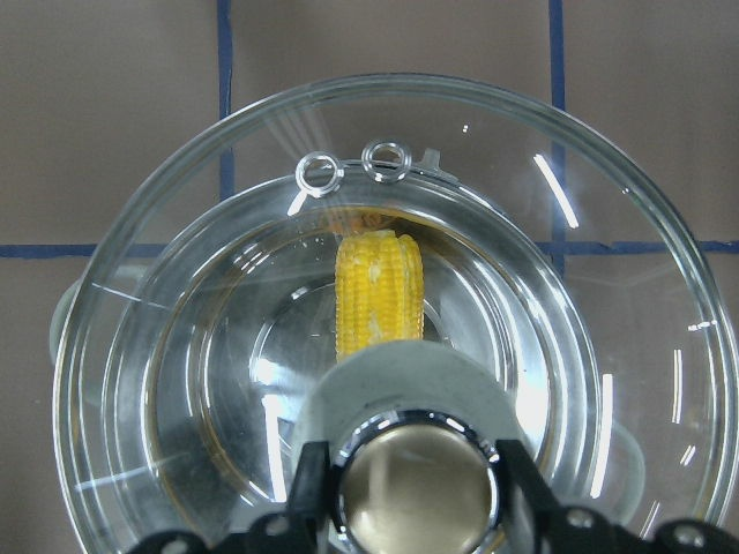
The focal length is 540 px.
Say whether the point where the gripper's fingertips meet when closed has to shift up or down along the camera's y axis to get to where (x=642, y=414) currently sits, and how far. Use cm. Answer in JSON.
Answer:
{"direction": "down", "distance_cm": 4.5}

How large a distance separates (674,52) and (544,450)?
311mm

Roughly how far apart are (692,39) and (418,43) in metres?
0.202

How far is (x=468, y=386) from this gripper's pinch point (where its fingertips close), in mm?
30

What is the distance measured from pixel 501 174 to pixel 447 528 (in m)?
0.300

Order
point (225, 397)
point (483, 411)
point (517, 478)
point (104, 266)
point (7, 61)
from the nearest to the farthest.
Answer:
point (517, 478)
point (483, 411)
point (104, 266)
point (225, 397)
point (7, 61)

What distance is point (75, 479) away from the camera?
19.9cm

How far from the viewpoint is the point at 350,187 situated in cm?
24.8

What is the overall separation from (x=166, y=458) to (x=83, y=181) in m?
0.226

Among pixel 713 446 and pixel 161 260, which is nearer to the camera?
pixel 713 446

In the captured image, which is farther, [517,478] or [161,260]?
[161,260]

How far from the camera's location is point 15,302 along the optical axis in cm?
38.0

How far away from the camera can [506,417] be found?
0.528ft

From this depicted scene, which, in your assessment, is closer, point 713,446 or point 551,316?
point 713,446

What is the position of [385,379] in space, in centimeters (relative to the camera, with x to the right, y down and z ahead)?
(0.4, 3.1, 16.1)

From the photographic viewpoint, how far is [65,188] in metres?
0.379

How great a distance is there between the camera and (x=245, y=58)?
380mm

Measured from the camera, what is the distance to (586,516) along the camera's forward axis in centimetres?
11.0

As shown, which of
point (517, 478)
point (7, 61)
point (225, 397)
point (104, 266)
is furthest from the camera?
point (7, 61)

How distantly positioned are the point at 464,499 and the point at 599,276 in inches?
11.91

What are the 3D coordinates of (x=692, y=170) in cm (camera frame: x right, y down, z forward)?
(23.6, -7.9, 39.5)

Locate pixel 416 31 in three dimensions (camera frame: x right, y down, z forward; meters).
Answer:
(0.032, -0.176, 0.384)

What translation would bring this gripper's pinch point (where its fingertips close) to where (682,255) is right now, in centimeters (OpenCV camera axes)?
(10.6, -6.6, 4.3)

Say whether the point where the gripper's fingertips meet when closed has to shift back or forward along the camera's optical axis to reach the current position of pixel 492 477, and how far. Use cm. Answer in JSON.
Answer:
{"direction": "back", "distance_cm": 2.3}

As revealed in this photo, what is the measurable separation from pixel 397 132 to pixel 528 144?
0.313 feet

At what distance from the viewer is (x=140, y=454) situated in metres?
0.236

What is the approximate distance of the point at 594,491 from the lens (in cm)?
26.1
